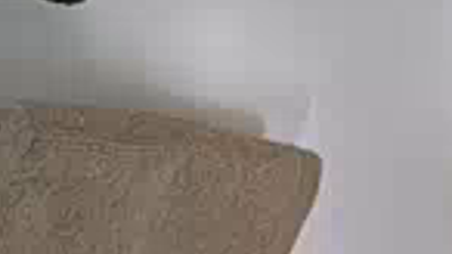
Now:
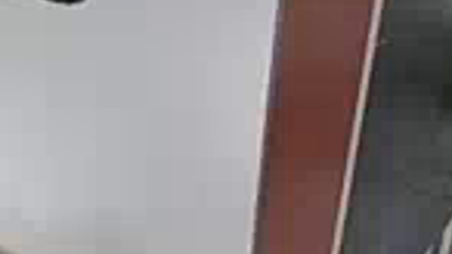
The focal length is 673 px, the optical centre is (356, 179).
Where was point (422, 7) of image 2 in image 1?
out of view
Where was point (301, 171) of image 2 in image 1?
out of view
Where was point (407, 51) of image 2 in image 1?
out of view
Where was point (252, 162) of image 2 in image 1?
out of view
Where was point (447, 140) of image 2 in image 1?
out of view
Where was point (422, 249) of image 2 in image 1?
out of view
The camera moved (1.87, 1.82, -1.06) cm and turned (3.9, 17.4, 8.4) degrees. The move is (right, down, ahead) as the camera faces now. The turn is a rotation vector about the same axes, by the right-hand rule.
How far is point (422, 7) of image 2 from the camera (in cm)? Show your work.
In image 1: out of view, so can't triangulate
Estimated depth ≈ 360.8 cm
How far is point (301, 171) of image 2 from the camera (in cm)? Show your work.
In image 1: out of view, so can't triangulate
Estimated depth ≈ 287.6 cm
